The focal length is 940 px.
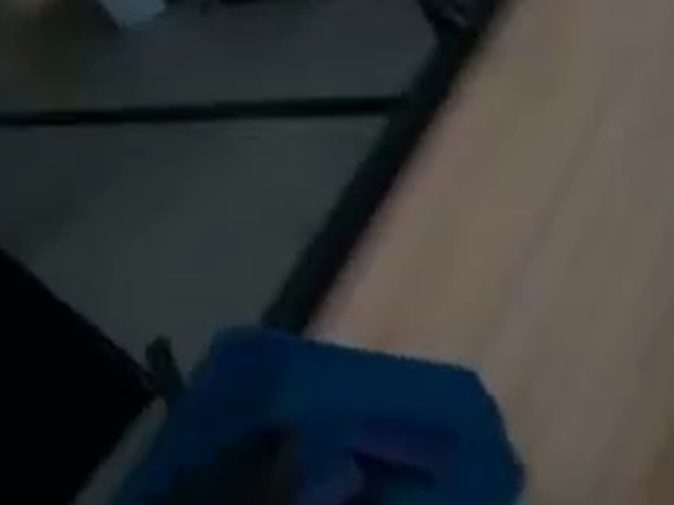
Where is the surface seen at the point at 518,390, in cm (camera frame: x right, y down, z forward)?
(9.4, 7.1, 47.5)

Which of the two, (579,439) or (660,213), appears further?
(660,213)

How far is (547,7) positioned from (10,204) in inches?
106.46

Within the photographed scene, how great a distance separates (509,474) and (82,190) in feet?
8.732

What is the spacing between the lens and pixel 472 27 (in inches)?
27.60

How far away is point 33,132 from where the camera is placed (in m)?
3.432

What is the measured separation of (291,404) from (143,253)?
200.6cm

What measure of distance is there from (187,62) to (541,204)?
2.713 meters

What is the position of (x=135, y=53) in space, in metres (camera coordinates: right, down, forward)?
(-0.699, -0.693, 3.389)

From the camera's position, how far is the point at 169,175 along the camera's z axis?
106.24 inches

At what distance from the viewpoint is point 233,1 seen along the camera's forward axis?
3.238m

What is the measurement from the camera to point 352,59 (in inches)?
101.50

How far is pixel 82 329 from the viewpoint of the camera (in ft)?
5.977

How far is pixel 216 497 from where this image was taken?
0.273 ft

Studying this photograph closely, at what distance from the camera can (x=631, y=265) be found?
19.20 inches

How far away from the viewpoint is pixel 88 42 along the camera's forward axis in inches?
146.03

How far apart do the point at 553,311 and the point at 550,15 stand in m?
0.275

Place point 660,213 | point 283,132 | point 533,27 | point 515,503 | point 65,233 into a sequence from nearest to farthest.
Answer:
point 515,503
point 660,213
point 533,27
point 283,132
point 65,233

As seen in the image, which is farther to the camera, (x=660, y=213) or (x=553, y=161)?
(x=553, y=161)

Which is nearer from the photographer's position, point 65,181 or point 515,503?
point 515,503

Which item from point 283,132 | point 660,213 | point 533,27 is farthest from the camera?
point 283,132

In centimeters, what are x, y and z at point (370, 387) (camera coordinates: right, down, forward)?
(1.8, 6.9, 47.8)

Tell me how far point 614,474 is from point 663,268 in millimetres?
118
